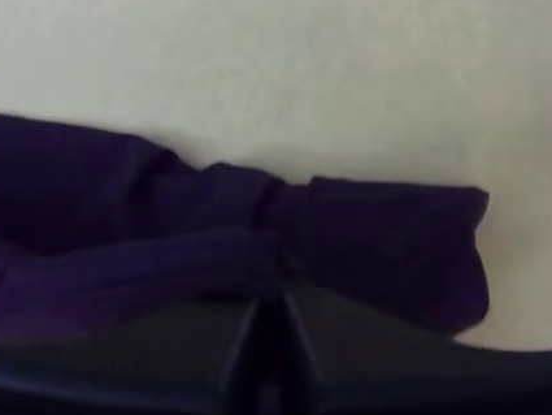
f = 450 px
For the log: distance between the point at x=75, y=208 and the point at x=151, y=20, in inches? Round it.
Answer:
5
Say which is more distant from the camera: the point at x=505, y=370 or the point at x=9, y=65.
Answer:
point at x=9, y=65
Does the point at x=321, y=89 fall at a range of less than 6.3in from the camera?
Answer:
No.
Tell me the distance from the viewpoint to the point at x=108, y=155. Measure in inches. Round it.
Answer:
9
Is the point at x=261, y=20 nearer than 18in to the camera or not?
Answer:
Yes.
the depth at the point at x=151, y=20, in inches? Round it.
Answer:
10
